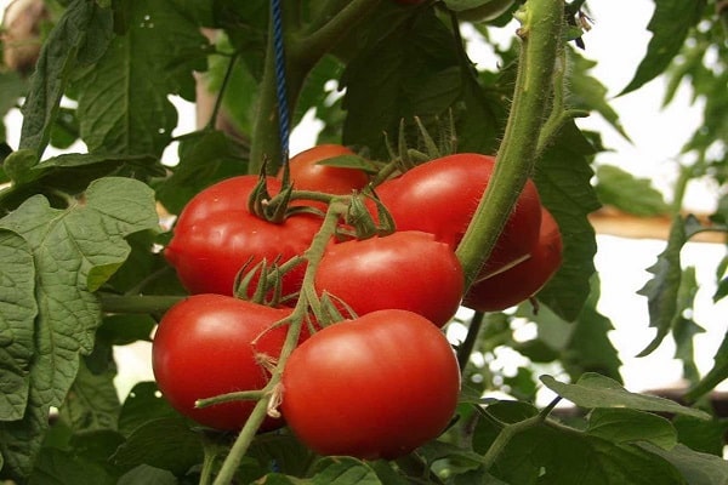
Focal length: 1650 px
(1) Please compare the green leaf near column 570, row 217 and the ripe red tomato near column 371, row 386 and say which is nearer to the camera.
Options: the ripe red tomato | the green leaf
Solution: the ripe red tomato
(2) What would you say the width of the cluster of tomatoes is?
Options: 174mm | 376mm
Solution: 174mm
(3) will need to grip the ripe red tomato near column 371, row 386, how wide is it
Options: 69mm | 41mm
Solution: 69mm
